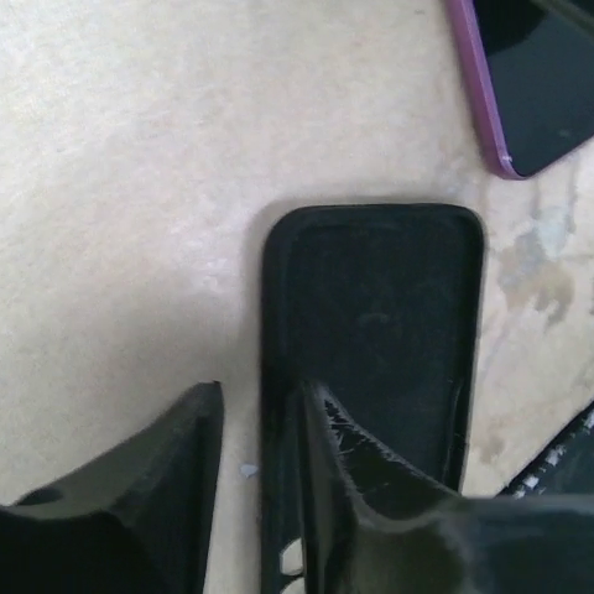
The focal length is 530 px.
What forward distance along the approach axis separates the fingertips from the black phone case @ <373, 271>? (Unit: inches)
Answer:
1.3 inches
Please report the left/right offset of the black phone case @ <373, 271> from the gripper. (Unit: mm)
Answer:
34 millimeters right
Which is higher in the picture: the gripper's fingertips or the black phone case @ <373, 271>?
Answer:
the black phone case @ <373, 271>
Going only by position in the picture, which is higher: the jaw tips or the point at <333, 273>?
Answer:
the point at <333, 273>
